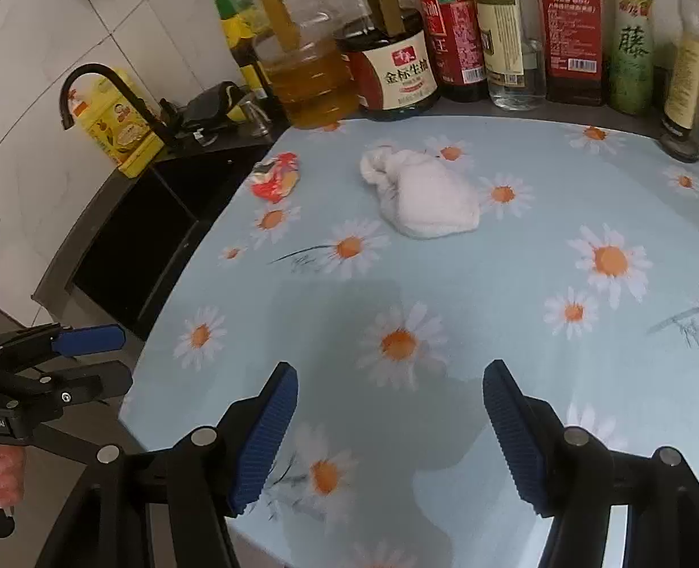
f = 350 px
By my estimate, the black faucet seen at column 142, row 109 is 53.1 centimetres from the camera.
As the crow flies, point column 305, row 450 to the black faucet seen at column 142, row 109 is 66.7 centimetres.
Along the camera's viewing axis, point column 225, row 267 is 33.4 centimetres out.
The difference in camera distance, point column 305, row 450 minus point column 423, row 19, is -8.3 centimetres.
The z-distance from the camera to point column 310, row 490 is 19.3 centimetres.
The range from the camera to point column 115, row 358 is 34.0 centimetres.
